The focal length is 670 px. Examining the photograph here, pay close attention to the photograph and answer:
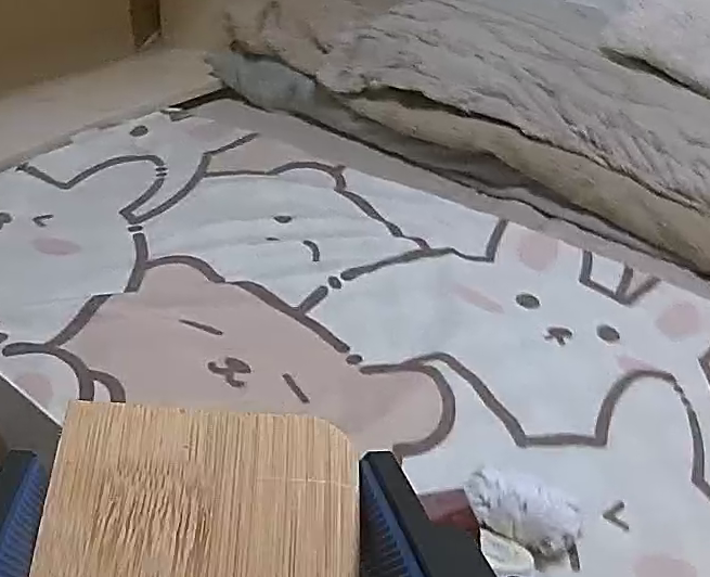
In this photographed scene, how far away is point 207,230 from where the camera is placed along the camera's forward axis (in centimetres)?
66.6

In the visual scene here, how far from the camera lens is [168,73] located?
1.002m

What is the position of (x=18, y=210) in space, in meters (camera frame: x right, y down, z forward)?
(-0.347, -0.083, 0.635)

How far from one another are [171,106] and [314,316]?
18.54 inches

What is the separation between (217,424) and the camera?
0.121m

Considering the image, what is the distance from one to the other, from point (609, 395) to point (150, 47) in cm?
99.5

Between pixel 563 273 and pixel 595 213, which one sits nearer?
pixel 563 273

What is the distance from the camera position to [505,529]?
1.290ft

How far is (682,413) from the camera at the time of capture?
51.7 centimetres

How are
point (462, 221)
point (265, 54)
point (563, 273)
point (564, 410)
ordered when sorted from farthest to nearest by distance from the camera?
point (265, 54), point (462, 221), point (563, 273), point (564, 410)

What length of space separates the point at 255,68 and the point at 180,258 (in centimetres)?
43.9

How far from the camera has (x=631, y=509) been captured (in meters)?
0.432

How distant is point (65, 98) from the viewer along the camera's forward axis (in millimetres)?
886

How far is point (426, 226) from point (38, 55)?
2.244 feet

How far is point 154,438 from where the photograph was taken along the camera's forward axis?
11.7 cm

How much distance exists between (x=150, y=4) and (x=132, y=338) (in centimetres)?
83.4

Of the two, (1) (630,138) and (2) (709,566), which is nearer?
(2) (709,566)

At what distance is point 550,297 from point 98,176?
51.0 cm

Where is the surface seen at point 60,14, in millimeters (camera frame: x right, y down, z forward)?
(-459, -453, 949)

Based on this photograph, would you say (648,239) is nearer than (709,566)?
No

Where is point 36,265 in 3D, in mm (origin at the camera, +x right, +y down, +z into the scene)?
(-292, -22, 570)

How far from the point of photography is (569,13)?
1.018 meters

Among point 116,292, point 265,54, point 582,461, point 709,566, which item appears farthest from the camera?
point 265,54
